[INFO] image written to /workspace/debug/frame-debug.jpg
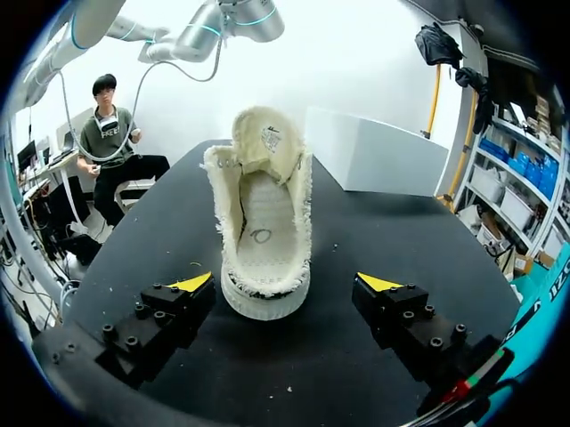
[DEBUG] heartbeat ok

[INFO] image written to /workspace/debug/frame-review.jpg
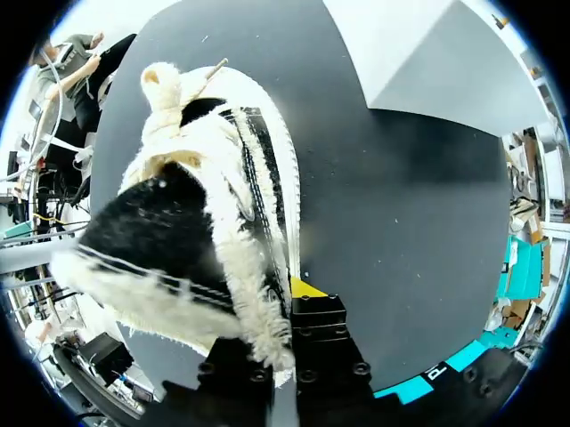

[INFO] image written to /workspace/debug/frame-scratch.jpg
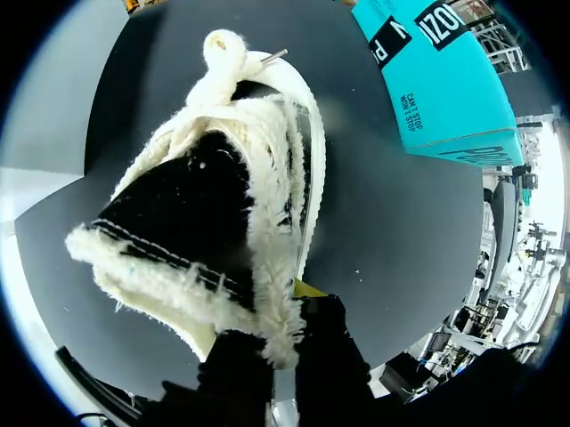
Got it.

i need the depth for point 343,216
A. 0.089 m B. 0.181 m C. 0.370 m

B

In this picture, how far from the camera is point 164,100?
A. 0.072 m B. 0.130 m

B

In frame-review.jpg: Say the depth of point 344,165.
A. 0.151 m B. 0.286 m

A

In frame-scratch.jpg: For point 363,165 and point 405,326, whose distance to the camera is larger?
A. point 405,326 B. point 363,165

A

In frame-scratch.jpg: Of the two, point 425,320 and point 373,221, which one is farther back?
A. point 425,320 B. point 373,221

A

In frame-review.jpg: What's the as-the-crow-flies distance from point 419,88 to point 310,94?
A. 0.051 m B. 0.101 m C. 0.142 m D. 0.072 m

B

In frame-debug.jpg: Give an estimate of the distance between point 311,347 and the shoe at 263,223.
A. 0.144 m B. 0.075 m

A

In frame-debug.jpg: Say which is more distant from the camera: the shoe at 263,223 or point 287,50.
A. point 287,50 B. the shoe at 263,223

A

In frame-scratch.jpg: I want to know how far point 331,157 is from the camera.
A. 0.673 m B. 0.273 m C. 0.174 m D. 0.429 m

C

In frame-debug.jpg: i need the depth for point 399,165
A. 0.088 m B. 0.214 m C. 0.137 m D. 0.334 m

D

